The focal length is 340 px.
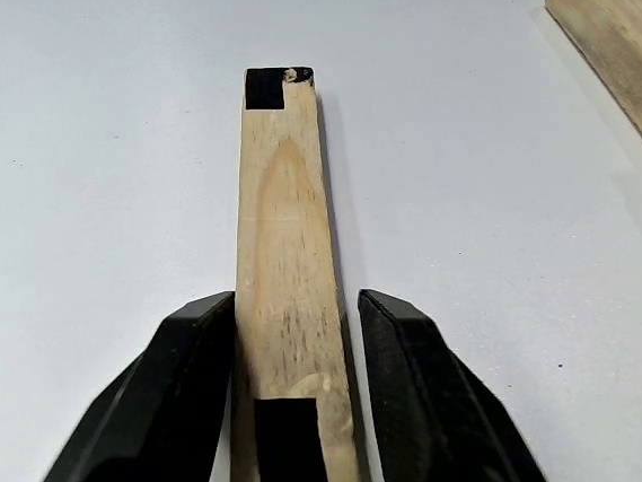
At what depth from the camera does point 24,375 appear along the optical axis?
0.303 feet

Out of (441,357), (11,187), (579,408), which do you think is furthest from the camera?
(11,187)

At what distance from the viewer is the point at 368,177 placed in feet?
0.434

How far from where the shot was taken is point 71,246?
4.50 inches

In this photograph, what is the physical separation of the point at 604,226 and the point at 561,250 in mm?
20

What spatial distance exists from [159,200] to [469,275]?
111 millimetres

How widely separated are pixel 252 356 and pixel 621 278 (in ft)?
0.390

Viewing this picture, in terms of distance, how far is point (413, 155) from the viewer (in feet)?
0.451

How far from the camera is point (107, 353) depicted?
0.319 feet

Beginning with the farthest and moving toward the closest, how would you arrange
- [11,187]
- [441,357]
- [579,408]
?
[11,187], [579,408], [441,357]

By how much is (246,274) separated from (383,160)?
0.241ft

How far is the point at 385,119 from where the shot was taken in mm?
147

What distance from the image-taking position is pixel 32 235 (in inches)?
4.56

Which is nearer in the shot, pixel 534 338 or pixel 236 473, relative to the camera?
pixel 236 473

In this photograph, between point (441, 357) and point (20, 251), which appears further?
point (20, 251)

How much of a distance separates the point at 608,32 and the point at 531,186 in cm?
8.9

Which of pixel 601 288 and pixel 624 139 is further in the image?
pixel 624 139

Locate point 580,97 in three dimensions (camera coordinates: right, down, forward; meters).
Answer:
(0.112, -0.061, 0.160)

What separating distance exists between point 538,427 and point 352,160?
0.340ft

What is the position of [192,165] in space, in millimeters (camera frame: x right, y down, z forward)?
(-50, -29, 133)

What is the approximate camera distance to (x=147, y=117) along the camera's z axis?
0.473 ft

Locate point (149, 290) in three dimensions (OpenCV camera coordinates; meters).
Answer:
(-0.056, 0.016, 0.108)

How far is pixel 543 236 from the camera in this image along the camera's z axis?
12.1cm
